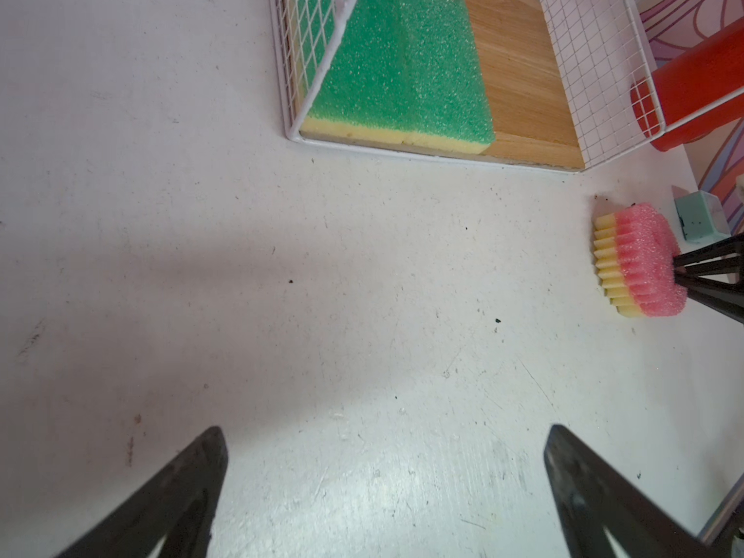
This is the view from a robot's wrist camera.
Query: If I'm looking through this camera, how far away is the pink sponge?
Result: I'd say 0.303 m.
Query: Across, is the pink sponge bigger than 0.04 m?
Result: yes
